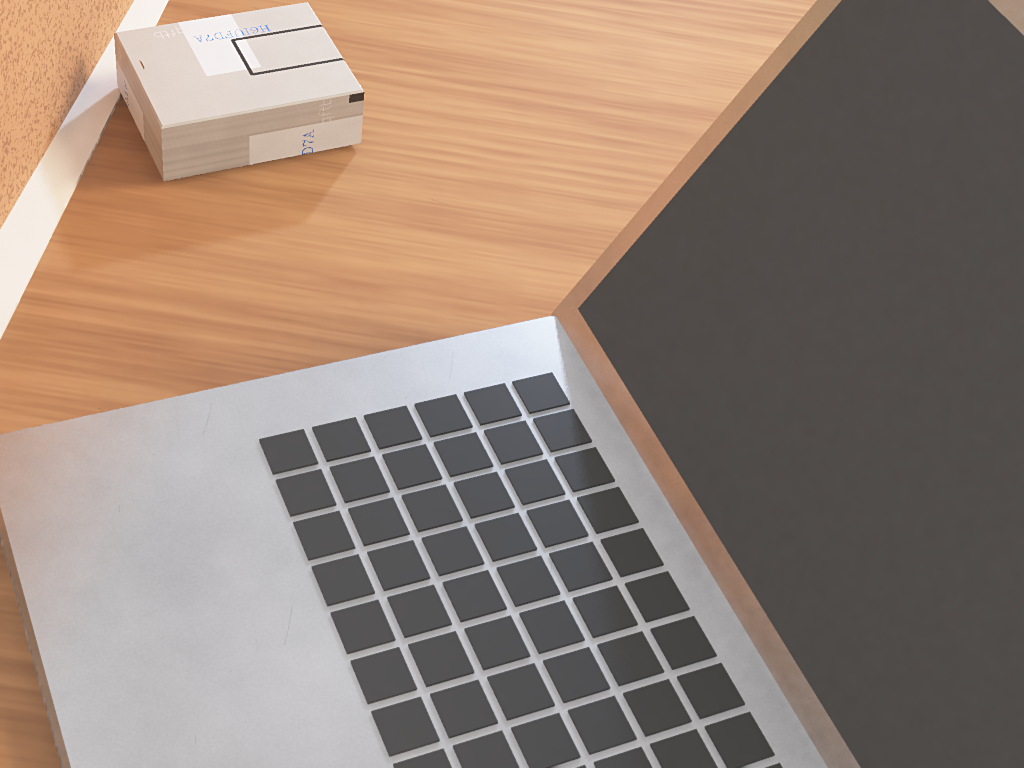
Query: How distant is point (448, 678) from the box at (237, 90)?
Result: approx. 11.0 inches
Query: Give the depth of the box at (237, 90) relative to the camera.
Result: approx. 26.3 inches
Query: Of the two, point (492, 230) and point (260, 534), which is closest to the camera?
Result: point (260, 534)
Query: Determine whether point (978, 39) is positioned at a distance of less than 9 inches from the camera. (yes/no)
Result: no
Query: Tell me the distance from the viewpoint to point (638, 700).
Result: approx. 20.0 inches
